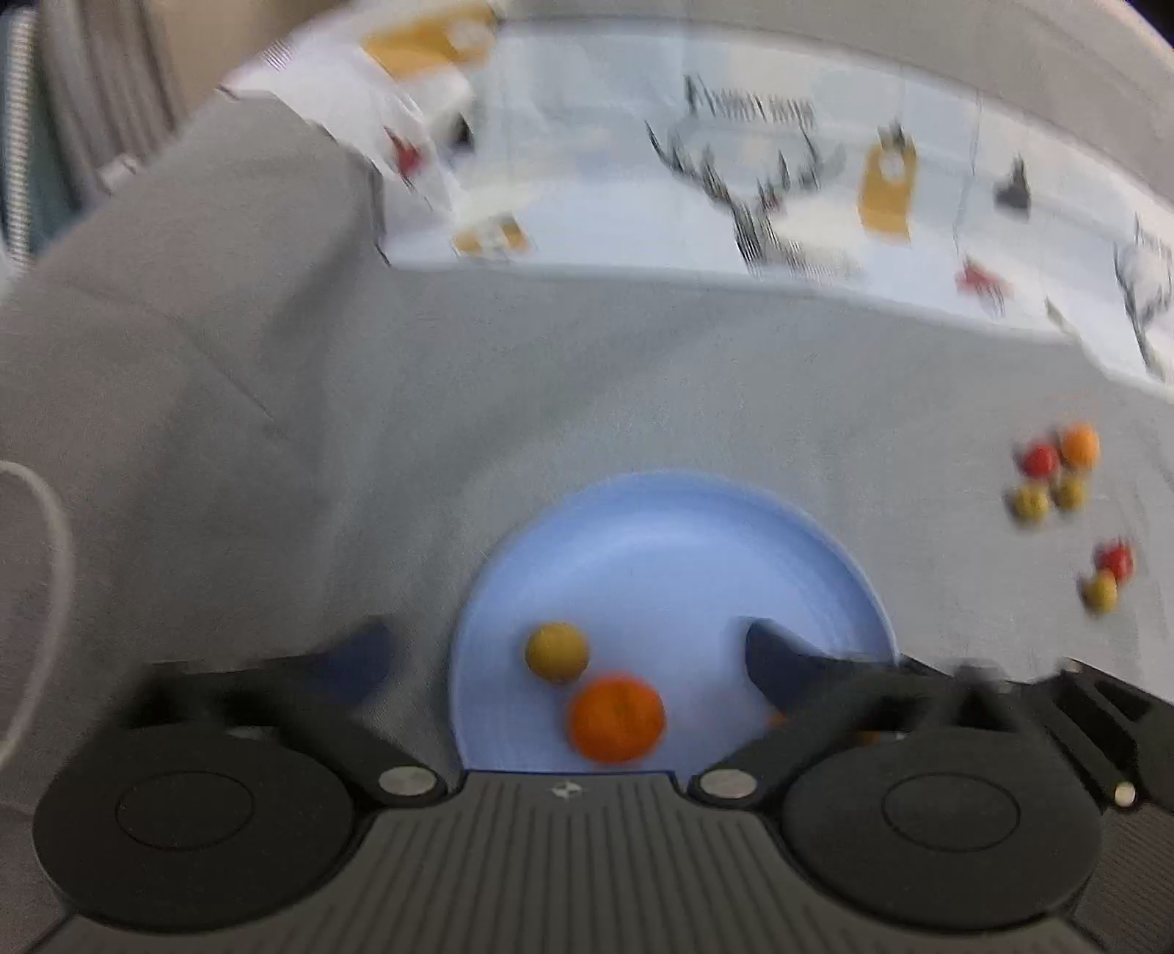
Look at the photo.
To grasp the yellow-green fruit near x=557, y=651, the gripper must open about 0.03 metres.
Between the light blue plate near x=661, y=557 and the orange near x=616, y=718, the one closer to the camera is the orange.
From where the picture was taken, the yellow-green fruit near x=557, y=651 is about 0.21 metres away.
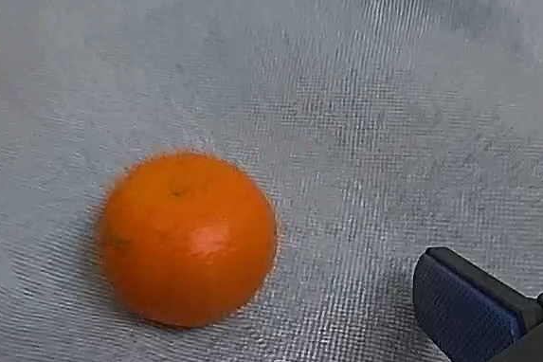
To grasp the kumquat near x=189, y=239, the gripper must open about 0.04 metres.
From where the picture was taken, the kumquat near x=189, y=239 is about 0.13 metres away.
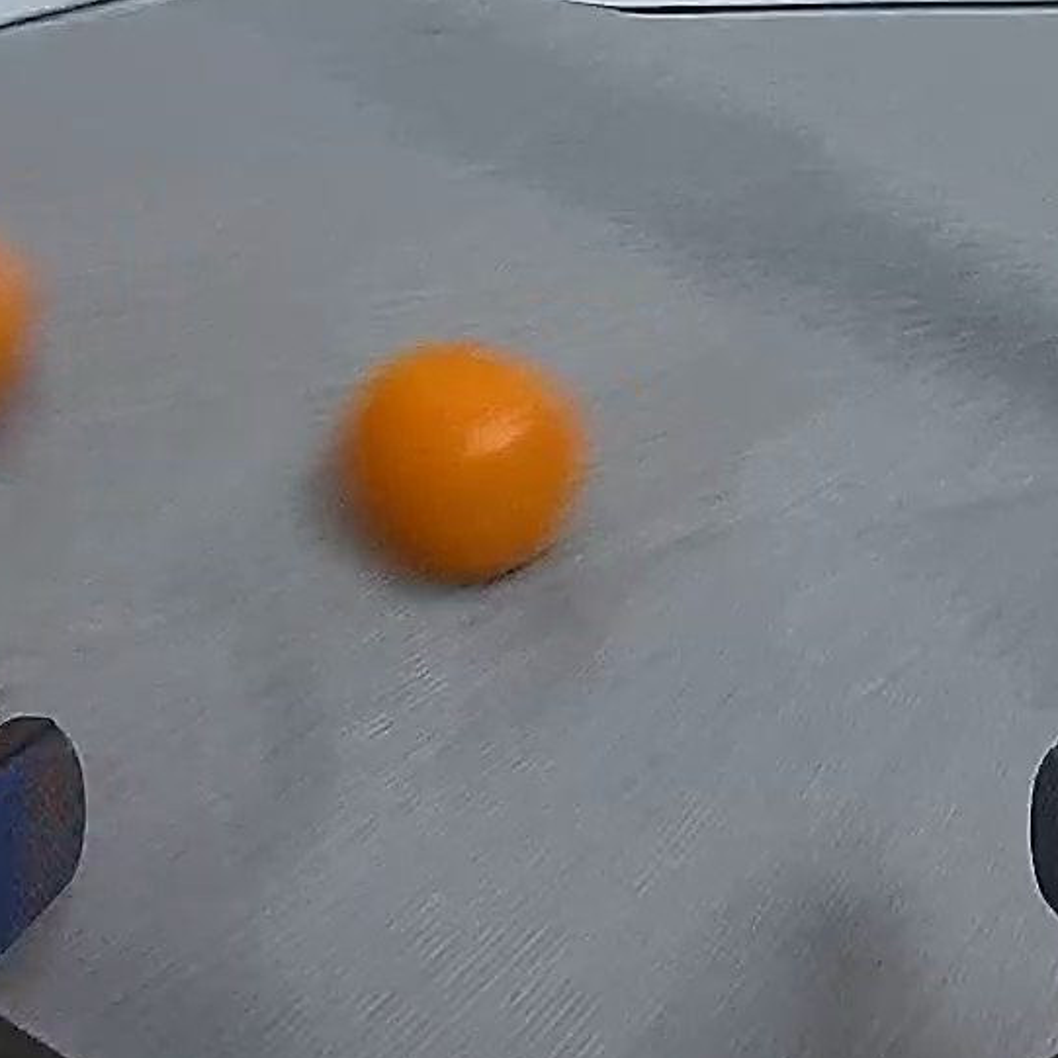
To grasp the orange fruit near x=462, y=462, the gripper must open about 0.04 metres.
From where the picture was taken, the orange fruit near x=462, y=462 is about 0.21 metres away.
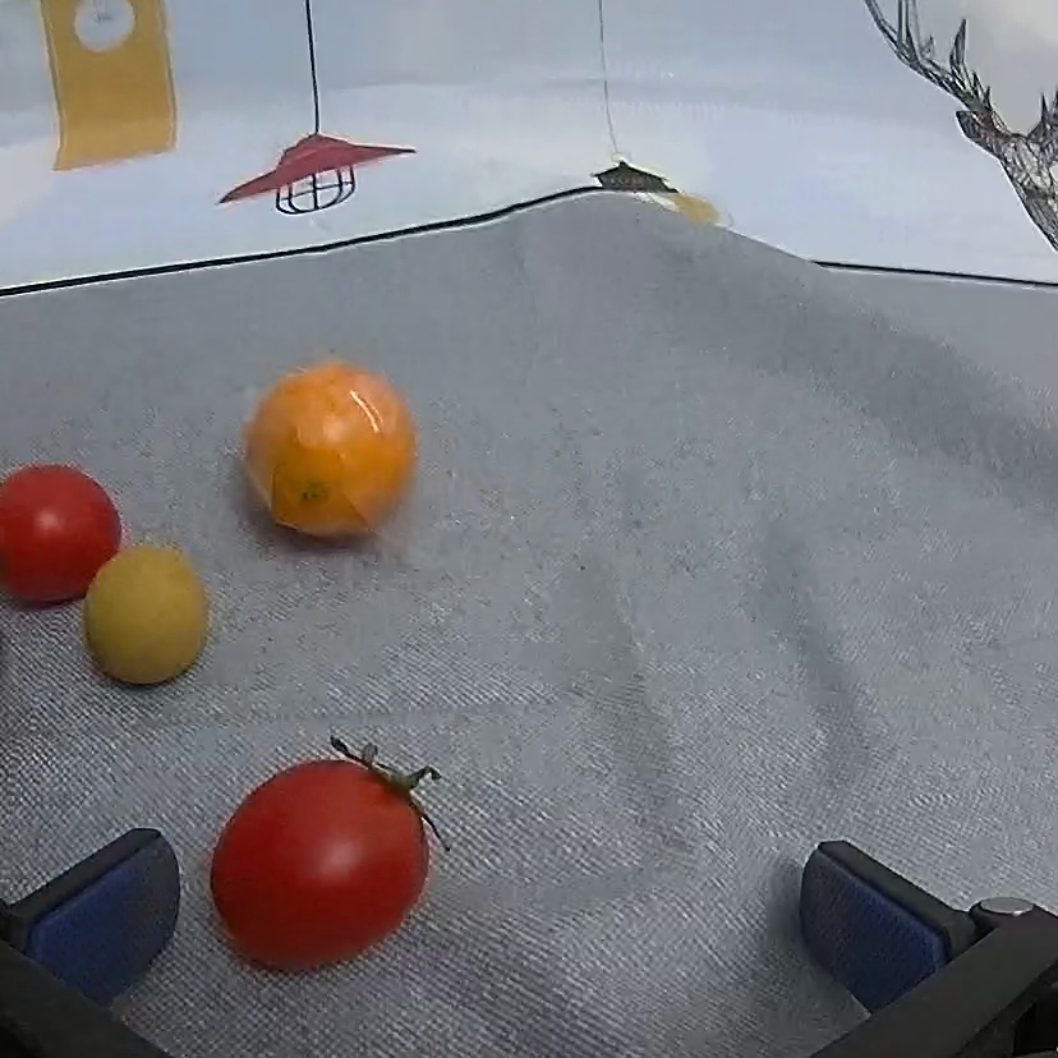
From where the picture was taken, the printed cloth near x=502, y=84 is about 0.39 metres away.
